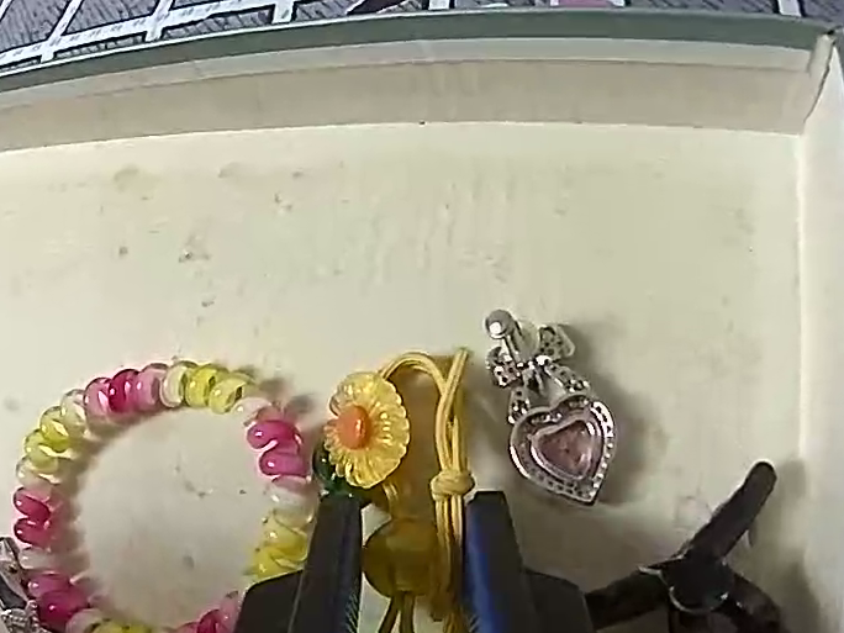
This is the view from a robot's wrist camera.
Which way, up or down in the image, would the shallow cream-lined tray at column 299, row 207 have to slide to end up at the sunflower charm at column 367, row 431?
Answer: down
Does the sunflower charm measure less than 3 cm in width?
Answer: Yes
